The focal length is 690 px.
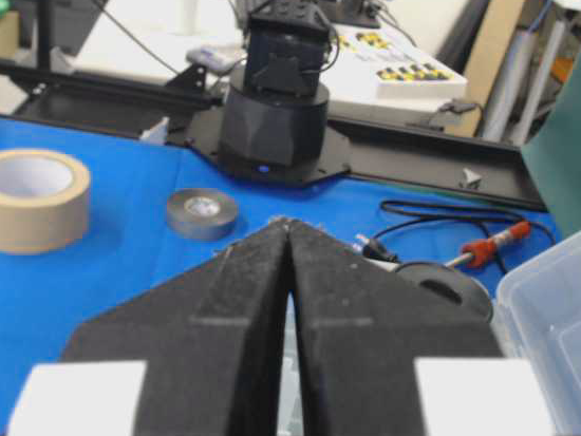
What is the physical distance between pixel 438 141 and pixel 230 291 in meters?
0.825

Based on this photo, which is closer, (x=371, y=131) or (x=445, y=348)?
(x=445, y=348)

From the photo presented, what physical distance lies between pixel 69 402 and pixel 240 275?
4.0 cm

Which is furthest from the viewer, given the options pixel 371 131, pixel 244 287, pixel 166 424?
pixel 371 131

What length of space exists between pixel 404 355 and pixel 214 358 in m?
0.023

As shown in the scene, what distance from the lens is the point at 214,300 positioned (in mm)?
102

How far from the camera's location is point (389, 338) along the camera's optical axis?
8.7 centimetres

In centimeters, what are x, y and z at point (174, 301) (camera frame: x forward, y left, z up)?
(10.2, 1.7, -1.2)

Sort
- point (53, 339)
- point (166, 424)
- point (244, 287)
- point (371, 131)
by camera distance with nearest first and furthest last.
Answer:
point (166, 424) < point (244, 287) < point (53, 339) < point (371, 131)

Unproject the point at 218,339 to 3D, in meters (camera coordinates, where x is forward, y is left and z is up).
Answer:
(0.088, 0.009, -0.016)

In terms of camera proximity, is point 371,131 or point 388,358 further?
point 371,131

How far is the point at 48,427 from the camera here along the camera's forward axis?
0.077 metres

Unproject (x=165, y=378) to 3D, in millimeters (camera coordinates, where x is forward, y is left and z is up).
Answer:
(79, 14, -19)

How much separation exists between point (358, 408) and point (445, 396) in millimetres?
10

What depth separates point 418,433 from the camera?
0.250ft

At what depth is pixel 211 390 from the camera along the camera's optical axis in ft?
0.259

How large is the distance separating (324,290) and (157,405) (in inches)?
1.23

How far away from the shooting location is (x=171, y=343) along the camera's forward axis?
0.086 m

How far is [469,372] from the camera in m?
0.079

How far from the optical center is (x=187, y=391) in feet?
0.256

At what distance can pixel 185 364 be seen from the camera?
0.268 ft

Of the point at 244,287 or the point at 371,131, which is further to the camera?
the point at 371,131
